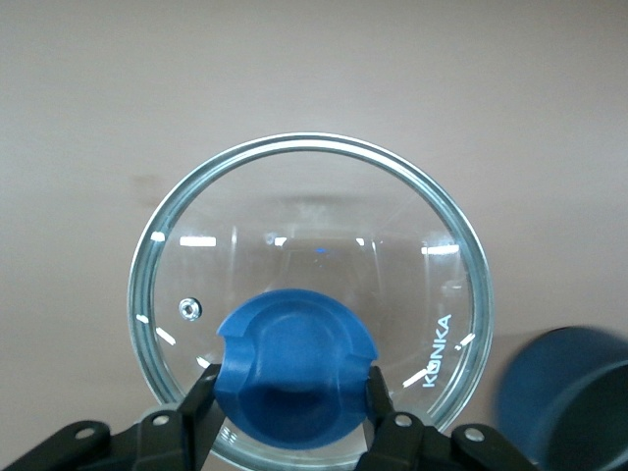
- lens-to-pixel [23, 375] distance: 0.355 metres
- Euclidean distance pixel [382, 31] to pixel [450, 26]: 0.060 metres
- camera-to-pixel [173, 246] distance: 0.314 metres
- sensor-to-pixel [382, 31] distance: 0.327 metres
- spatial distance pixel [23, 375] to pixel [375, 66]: 0.431 metres
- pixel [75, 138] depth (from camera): 0.336 metres
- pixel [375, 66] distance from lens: 0.329 metres
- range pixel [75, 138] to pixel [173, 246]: 0.138 metres
